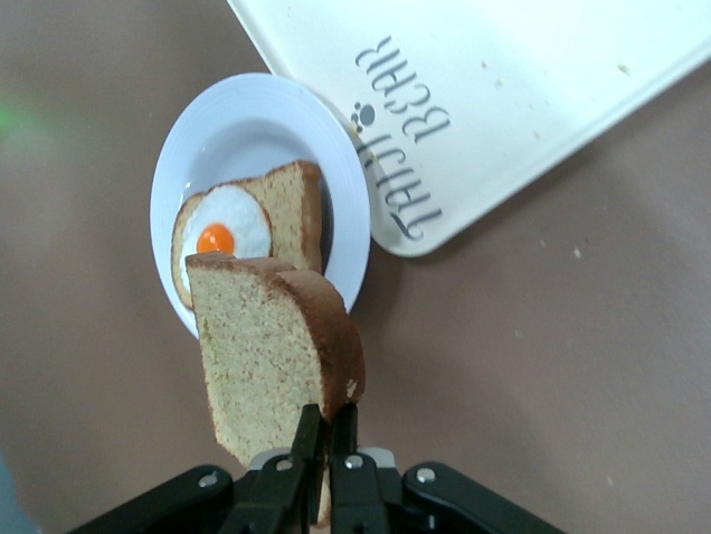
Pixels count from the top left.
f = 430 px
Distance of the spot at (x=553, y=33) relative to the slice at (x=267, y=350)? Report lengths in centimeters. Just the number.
23
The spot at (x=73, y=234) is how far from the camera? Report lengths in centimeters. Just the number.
51
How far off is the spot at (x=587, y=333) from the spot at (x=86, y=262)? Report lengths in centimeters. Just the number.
52
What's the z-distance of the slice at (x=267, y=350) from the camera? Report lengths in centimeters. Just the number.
17
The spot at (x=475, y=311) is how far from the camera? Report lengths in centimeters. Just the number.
28
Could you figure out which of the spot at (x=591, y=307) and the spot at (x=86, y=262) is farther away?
spot at (x=86, y=262)
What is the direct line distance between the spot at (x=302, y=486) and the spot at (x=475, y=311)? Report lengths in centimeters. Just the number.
20
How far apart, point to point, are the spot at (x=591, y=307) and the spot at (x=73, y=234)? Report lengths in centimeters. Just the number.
55
